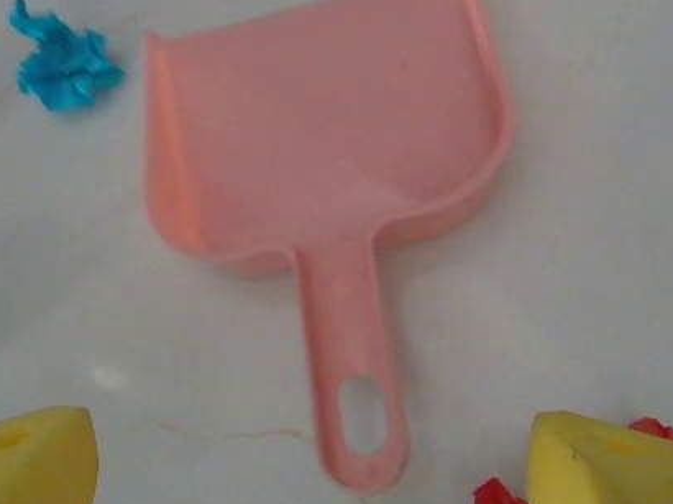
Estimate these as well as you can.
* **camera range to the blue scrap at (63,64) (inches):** 11.0
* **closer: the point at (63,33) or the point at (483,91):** point at (483,91)
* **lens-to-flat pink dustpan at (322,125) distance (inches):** 10.2
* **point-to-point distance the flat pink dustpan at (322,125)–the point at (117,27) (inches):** 4.9
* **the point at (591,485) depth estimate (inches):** 3.1
